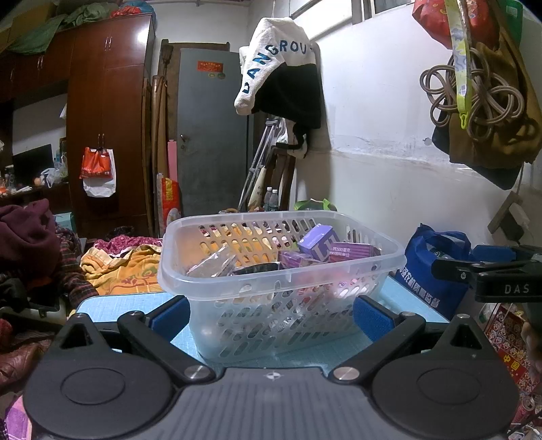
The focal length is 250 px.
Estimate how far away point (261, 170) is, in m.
1.896
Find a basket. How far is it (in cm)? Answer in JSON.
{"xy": [254, 315], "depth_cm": 25.3}
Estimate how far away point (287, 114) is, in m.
1.208
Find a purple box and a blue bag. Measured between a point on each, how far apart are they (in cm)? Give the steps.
Purple box: at (317, 243), depth ≈ 39.3 cm
Blue bag: at (443, 295), depth ≈ 58.5 cm
Offset across the image ≈ 44.2 cm
Depth offset = 58.5 - 39.3 = 19.2 cm
Distance = √(offset across the image² + depth offset²) = √(44.2² + 19.2²) = 48.2 cm
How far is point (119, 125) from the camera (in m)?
1.805
